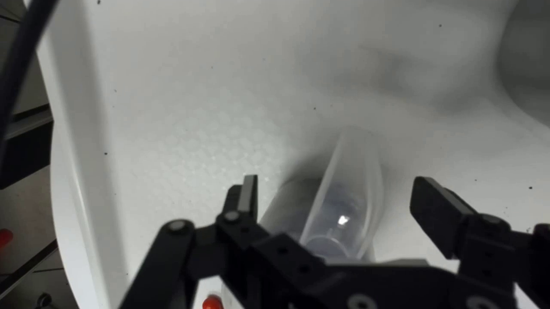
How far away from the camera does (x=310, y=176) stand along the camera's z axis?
0.224 meters

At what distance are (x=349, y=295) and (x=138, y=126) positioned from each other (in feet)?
0.693

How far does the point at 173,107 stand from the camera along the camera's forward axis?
225 millimetres

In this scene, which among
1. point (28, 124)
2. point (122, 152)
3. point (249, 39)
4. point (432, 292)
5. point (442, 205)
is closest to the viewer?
point (432, 292)

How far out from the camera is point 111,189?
272 millimetres

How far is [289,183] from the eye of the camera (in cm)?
22.5

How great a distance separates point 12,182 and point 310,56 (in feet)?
1.685

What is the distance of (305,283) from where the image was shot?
8.0cm

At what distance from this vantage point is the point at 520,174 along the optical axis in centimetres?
19.0

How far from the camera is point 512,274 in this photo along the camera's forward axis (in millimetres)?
87

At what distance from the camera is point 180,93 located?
21.8 centimetres

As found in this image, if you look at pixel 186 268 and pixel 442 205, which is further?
pixel 442 205

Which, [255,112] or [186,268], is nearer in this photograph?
[186,268]

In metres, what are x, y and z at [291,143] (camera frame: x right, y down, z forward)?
(0.011, -0.008, 0.216)

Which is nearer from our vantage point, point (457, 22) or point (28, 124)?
point (457, 22)

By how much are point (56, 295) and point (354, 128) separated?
6.737 ft

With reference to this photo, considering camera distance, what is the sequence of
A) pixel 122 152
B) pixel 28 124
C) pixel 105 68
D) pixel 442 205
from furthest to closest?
pixel 28 124 → pixel 122 152 → pixel 105 68 → pixel 442 205

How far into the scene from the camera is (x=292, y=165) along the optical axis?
223 millimetres

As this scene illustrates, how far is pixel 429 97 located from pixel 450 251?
0.299ft

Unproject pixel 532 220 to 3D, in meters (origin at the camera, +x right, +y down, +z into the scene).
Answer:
(0.163, 0.042, 0.201)

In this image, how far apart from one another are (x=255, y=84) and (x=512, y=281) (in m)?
0.162

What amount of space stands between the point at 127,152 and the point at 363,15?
198mm

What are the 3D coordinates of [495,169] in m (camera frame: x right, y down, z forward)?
(0.134, 0.009, 0.192)
